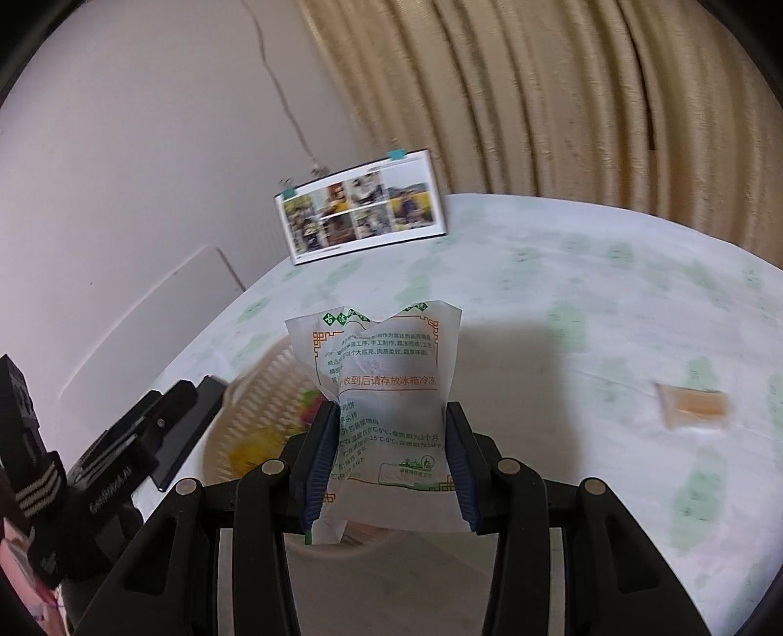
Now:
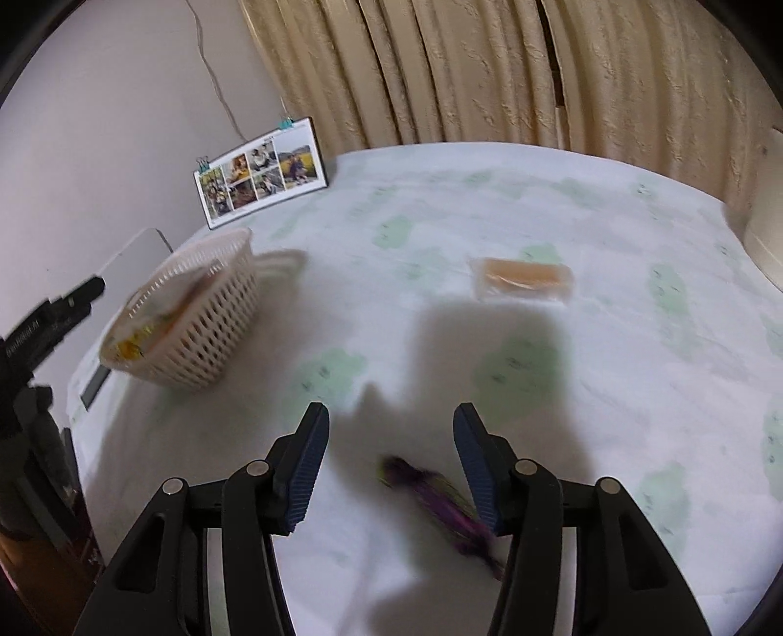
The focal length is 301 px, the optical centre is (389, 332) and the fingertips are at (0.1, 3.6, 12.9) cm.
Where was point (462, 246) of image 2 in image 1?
[642, 359]
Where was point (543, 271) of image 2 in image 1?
[716, 404]
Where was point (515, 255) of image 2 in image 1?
[685, 373]
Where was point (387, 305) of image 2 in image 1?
[597, 436]
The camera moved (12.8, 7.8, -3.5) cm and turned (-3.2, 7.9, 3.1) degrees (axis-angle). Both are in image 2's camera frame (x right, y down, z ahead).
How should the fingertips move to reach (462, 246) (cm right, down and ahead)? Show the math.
Same point in image 1: (642, 359)
Lens distortion: too large to triangulate
Depth by eye ~ 25.8 cm
Right of the camera ~ 6.6 cm
Down from the camera ~ -7.7 cm
Offset = (right, down, depth) - fingertips = (6.6, -7.7, 25.8) - (0.1, 3.6, 12.9) = (6.5, -11.3, 12.9) cm
Between the fingers? no
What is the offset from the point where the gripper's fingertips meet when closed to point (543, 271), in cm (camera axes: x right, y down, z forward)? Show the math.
Same point in image 1: (716, 404)
Lens distortion: too large to triangulate
Depth by eye ~ 18.7 cm
Right of the camera ~ 10.8 cm
Down from the camera ~ -4.2 cm
Offset = (right, down, depth) - fingertips = (10.8, -4.2, 18.7) - (0.1, 3.6, 12.9) = (10.7, -7.8, 5.8) cm
Between the fingers? no
